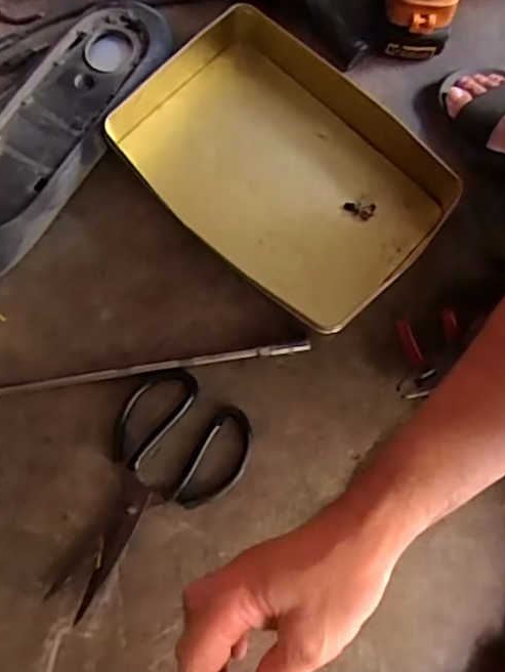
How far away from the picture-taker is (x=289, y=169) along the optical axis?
624mm

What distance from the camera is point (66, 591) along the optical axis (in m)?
0.55

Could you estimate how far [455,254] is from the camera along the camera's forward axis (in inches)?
24.53

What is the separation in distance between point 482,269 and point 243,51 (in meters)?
0.35

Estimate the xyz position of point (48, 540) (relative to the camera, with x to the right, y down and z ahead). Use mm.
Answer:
(-177, 176, 552)

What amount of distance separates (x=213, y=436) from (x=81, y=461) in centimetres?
12.1

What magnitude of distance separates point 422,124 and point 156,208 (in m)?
0.30

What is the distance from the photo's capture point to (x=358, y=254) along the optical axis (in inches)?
24.04

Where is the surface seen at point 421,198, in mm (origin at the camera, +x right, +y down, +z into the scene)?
(177, -144, 618)

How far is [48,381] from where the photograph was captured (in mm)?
578

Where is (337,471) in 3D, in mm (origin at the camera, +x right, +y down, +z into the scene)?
(79, 124, 572)

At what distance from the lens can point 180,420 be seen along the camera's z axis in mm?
572

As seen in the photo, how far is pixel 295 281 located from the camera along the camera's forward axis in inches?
23.67

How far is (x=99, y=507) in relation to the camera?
21.88 inches

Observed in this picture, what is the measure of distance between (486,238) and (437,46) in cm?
22.0

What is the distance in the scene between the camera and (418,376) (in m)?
0.57

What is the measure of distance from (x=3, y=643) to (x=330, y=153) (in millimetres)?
544

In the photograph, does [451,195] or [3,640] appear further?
[451,195]

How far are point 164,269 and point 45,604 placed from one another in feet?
1.01
